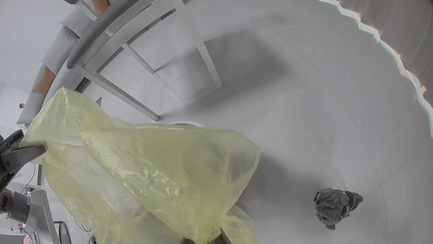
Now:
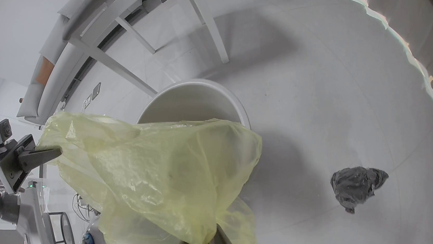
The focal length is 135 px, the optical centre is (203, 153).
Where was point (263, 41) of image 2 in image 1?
[255, 65]
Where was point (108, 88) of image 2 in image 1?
[108, 104]
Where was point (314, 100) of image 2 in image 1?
[300, 124]
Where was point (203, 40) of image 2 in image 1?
[198, 63]
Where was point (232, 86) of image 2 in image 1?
[225, 111]
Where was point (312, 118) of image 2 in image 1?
[298, 141]
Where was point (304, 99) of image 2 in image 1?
[291, 123]
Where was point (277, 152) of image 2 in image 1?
[264, 174]
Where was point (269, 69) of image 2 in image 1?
[259, 94]
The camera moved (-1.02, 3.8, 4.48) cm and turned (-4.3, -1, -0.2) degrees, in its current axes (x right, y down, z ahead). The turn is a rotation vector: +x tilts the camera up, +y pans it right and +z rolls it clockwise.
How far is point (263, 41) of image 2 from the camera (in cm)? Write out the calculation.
Same point in image 1: (255, 65)
Lens distortion: too large to triangulate
Estimated depth ≈ 41.6 cm
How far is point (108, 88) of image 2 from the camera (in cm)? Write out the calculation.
Same point in image 1: (108, 104)
Lens distortion: too large to triangulate
Estimated depth ≈ 82.5 cm
